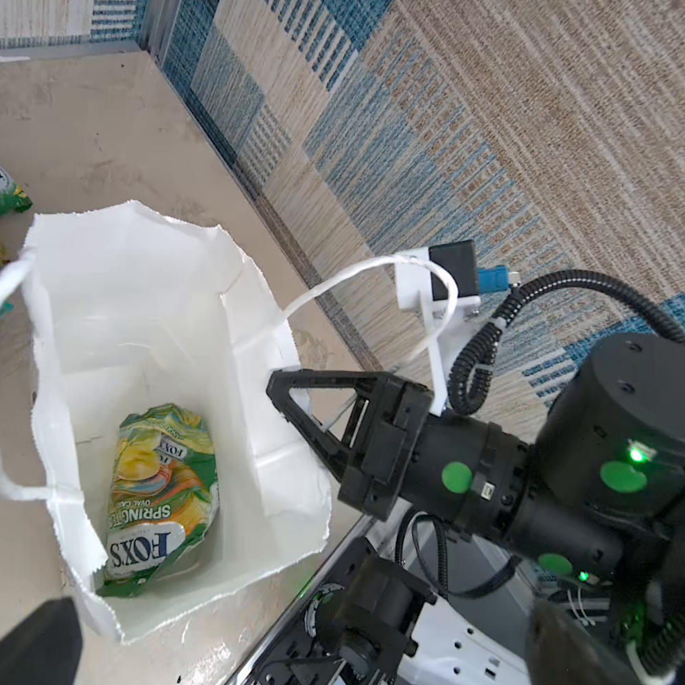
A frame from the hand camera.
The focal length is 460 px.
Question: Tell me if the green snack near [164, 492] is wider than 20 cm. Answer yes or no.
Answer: No

